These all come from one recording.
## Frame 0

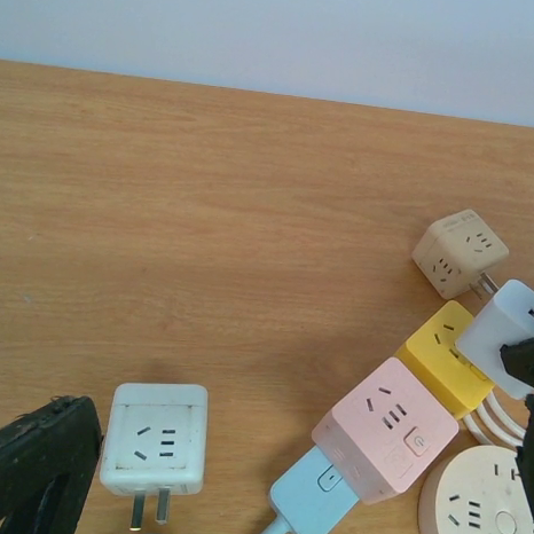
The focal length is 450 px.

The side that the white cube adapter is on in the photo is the right.
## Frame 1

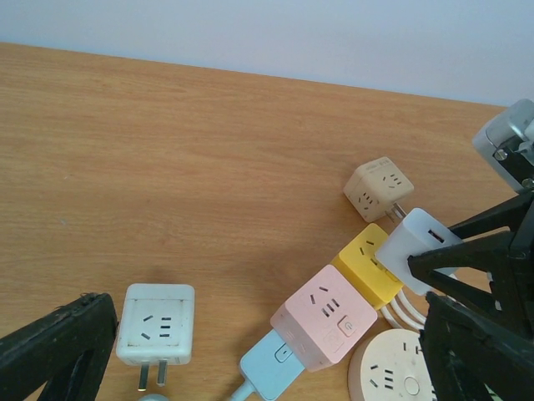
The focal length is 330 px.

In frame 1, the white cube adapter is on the right.
